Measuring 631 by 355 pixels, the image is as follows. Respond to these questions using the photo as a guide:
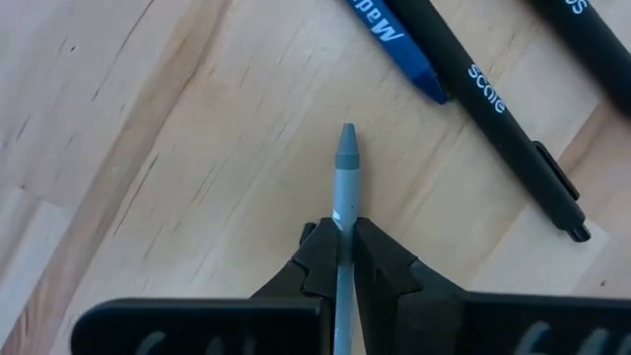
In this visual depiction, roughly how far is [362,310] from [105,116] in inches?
3.25

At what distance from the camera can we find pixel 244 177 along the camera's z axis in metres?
0.089

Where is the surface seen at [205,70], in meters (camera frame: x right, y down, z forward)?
(-0.029, -0.028, 0.081)

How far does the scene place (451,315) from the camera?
4.1 centimetres

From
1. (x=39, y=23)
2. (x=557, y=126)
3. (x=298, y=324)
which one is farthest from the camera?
(x=557, y=126)

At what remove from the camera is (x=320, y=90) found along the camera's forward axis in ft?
0.283

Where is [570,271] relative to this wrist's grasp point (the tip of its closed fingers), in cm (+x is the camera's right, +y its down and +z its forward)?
(8.0, 1.3, 0.3)

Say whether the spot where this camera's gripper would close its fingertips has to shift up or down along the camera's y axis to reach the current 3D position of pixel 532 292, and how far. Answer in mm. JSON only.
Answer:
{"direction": "down", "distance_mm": 21}

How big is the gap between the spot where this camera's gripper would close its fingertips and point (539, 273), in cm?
6.9

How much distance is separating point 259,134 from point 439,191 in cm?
5.7

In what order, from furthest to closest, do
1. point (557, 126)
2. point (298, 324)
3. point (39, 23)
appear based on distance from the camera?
point (557, 126)
point (39, 23)
point (298, 324)

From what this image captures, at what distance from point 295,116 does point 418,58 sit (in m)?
0.036

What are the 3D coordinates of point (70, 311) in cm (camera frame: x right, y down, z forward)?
(-7.3, 3.8, 9.3)

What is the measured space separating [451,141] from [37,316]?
131mm

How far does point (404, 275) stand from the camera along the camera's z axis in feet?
0.221

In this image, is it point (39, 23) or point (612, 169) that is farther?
point (612, 169)

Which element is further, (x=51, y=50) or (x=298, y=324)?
(x=51, y=50)

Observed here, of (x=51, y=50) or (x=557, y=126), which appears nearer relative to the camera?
(x=51, y=50)

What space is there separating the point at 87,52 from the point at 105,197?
37mm

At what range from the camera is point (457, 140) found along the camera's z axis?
0.094m

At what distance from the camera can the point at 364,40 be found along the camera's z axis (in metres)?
0.084

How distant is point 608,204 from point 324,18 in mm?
112

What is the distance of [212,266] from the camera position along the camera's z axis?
0.311 ft

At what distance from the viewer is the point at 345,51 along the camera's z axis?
85 millimetres

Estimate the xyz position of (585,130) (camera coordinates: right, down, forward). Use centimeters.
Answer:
(8.4, -1.6, 9.9)

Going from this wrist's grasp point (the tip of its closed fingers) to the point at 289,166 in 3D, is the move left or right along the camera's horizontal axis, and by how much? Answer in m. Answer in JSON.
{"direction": "left", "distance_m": 0.018}

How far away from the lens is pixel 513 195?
0.333 ft
